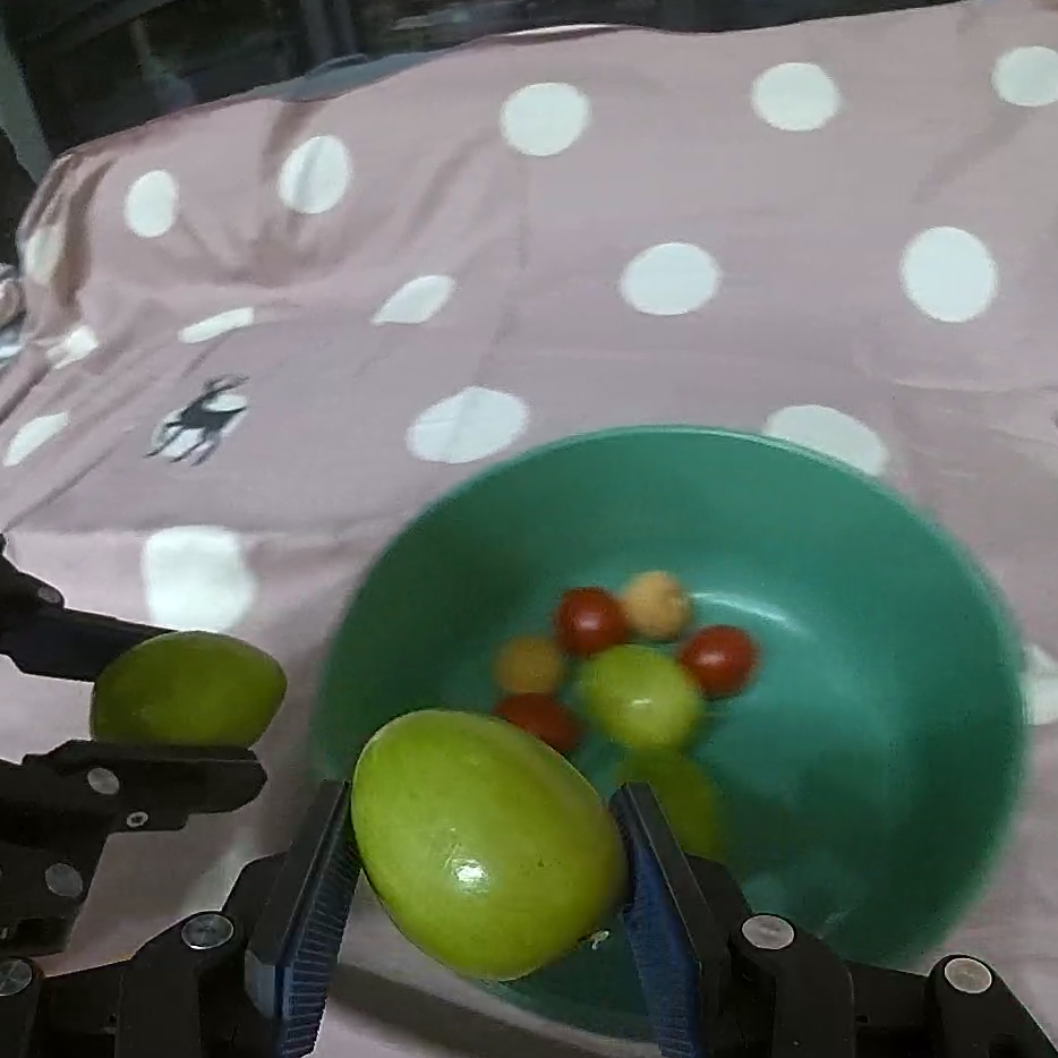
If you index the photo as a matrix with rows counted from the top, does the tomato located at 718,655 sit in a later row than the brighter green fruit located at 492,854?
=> No.
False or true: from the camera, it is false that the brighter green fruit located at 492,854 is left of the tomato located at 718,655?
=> False.
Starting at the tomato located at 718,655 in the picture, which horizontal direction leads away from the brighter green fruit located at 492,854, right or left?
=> Right.
